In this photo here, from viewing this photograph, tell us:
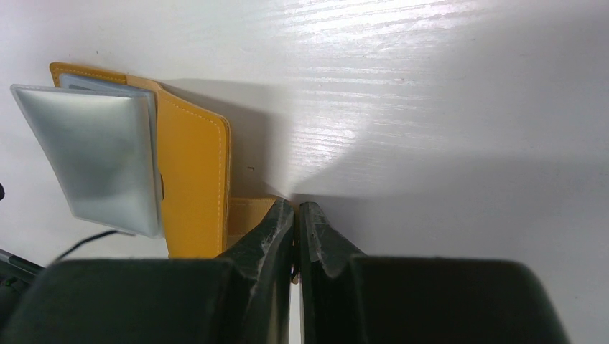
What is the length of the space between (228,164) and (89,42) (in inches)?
5.13

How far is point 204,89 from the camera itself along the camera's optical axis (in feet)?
0.51

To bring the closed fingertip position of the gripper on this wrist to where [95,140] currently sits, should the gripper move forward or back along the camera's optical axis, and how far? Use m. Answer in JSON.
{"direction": "forward", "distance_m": 0.024}

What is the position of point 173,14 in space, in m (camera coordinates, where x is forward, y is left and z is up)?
(0.149, 0.062, 0.076)

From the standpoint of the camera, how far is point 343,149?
133mm

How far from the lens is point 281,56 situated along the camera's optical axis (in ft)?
0.43

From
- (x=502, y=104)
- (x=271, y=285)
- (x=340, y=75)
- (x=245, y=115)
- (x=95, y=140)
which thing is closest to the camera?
(x=271, y=285)

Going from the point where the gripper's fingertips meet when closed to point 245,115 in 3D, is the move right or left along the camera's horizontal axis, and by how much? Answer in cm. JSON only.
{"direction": "left", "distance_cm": 2.5}

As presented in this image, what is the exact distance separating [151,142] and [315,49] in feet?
0.36

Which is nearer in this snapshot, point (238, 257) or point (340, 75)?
point (238, 257)

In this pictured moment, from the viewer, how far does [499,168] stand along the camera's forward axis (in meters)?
0.11

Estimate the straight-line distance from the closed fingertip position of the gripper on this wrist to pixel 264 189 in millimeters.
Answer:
22

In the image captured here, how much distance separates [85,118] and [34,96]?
27mm

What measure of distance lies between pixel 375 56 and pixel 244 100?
0.06m

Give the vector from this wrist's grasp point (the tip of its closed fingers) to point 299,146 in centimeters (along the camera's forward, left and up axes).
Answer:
(-0.7, -0.1, 2.9)

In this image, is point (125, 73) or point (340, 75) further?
point (125, 73)

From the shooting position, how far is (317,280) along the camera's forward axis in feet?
0.24

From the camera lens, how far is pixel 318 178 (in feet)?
0.47

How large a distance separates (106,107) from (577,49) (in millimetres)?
198

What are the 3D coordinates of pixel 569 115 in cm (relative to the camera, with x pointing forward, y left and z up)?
(9.6, -8.4, 1.7)

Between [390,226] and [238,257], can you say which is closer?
[238,257]

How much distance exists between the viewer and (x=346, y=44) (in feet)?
0.39

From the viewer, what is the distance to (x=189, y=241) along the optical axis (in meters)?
0.17

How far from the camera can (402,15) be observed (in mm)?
107

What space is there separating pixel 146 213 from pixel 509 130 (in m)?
0.19

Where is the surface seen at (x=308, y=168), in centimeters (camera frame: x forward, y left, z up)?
(14.4, -0.3, 0.1)

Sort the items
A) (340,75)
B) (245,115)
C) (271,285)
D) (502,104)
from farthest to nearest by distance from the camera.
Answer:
(245,115), (340,75), (502,104), (271,285)
